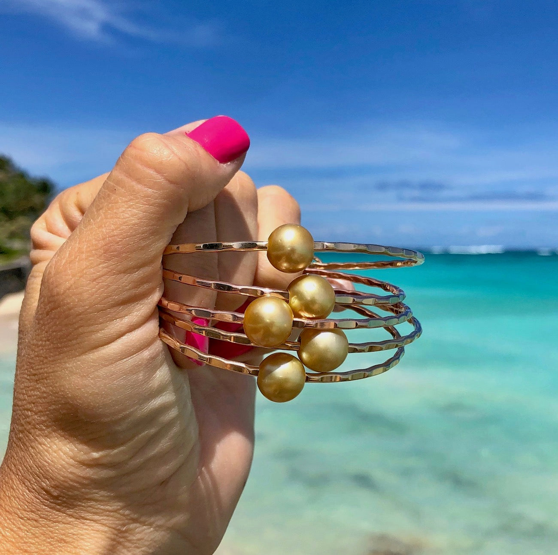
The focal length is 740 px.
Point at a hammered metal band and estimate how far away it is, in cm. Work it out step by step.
Location: (301, 324)
Endpoints: (161, 309), (406, 307)
Span in pixels = sqrt((406 - 161)^2 + (309 - 307)^2) = 245 px
Actual span: about 6.3 cm
Depth = focal length * actual span / span in pixels = 740 * 6.3 / 245 = 19.0 cm
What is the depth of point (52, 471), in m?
0.204
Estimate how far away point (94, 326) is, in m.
0.187
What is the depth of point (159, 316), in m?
0.199
